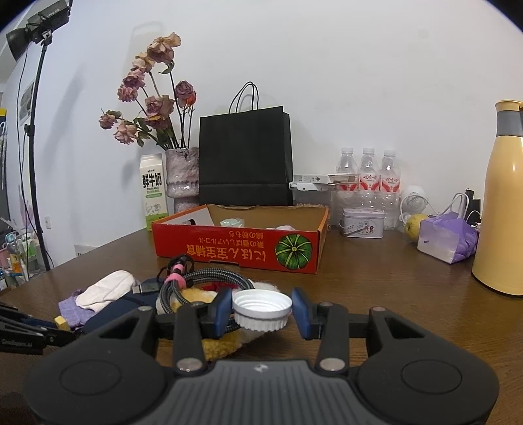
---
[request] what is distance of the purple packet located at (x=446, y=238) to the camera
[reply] Maybe 373 millimetres.
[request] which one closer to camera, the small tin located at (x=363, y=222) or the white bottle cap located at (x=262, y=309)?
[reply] The white bottle cap is closest.
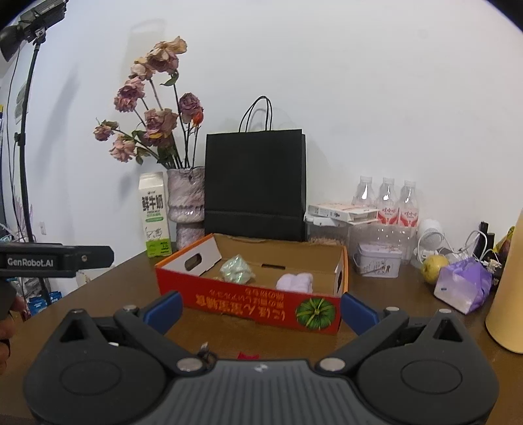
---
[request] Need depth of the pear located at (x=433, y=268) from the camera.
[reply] Maybe 432 millimetres.
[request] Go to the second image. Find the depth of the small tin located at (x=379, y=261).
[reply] About 507 millimetres from the camera.
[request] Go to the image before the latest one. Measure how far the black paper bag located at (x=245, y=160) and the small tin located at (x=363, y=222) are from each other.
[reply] My estimate is 334 millimetres.
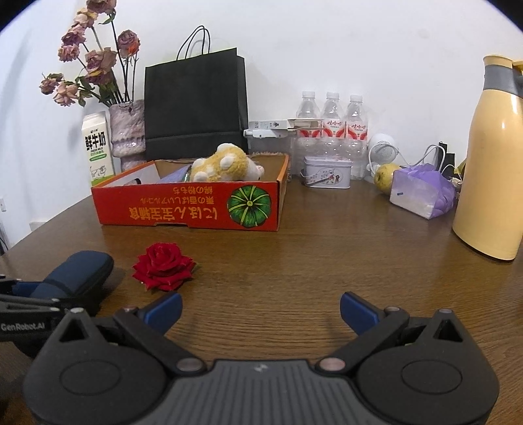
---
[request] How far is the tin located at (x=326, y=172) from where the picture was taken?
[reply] It's about 501 millimetres away.
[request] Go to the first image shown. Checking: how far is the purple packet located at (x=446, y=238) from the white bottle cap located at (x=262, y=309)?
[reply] About 439 millimetres apart.
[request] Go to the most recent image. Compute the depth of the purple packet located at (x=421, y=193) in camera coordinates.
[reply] That's 361 millimetres.
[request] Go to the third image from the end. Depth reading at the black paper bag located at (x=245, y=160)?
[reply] I'd say 614 millimetres.
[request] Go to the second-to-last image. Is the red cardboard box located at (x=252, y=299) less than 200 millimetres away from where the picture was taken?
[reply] no
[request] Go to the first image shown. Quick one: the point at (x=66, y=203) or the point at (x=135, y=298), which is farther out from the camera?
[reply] The point at (x=66, y=203), by depth.
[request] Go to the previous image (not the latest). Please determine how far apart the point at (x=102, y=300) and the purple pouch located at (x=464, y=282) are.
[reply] Somewhere around 716 millimetres.
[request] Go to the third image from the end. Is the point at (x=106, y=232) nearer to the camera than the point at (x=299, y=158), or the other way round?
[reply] I'd say the point at (x=299, y=158).
